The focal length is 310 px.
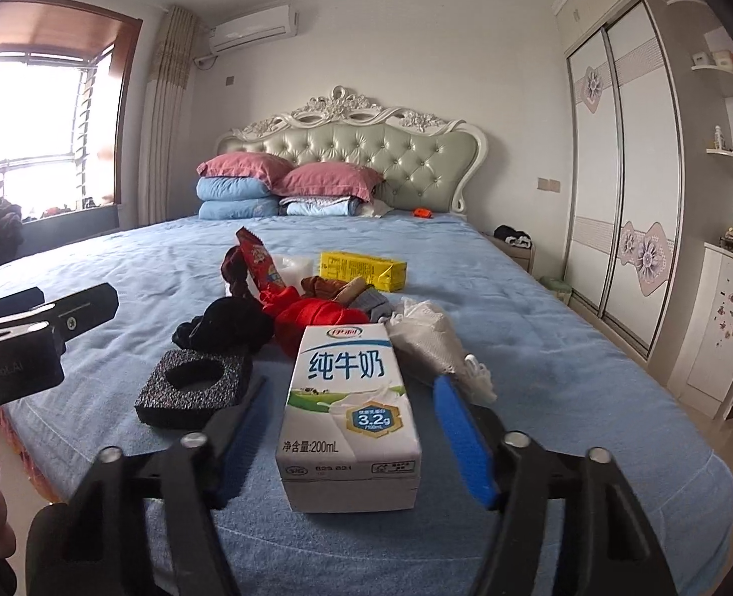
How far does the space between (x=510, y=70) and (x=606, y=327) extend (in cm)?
193.6

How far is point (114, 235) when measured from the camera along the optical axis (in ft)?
3.85

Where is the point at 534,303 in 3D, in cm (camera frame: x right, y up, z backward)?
(25.8, -0.7, -42.2)

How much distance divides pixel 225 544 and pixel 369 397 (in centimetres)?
9.1

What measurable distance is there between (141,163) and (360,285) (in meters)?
2.46

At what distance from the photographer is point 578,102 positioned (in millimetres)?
1536

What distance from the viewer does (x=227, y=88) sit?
6.778 feet

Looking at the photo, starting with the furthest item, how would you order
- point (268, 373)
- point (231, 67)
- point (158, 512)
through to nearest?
point (231, 67), point (268, 373), point (158, 512)

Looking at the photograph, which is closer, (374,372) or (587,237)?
(374,372)

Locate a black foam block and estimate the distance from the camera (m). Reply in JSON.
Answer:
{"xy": [194, 381], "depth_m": 0.182}

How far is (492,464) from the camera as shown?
67 millimetres

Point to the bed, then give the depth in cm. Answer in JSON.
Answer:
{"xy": [555, 326], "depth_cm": 33.3}

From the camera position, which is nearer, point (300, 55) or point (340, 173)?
point (340, 173)

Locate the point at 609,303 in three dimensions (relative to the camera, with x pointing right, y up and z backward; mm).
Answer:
(1462, -26, -1419)

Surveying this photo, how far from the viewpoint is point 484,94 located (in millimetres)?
1802

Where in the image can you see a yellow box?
(362, 269)

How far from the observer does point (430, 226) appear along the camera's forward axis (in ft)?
4.46

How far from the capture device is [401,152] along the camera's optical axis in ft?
6.44

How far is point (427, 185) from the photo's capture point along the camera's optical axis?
199.1cm

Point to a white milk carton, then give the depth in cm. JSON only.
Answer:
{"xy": [349, 416], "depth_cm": 11.4}

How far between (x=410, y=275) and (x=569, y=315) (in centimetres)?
26.9
